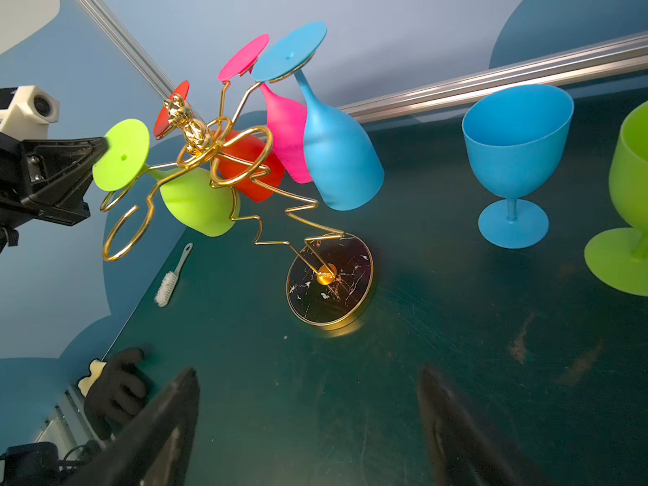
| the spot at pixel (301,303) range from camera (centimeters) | 45 |
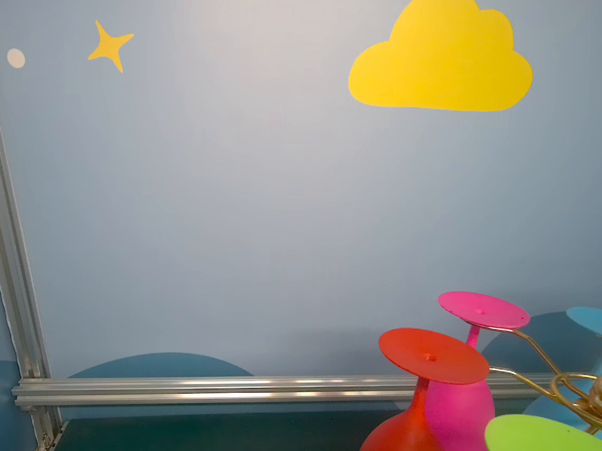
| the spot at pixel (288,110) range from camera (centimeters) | 52 |
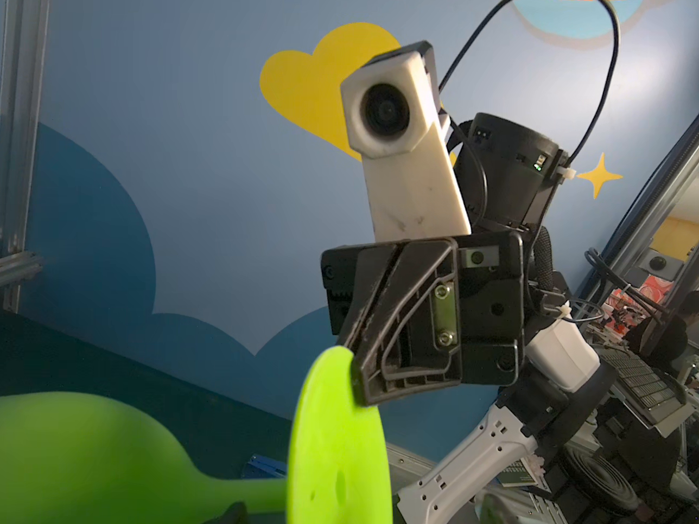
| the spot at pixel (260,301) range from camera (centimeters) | 73 |
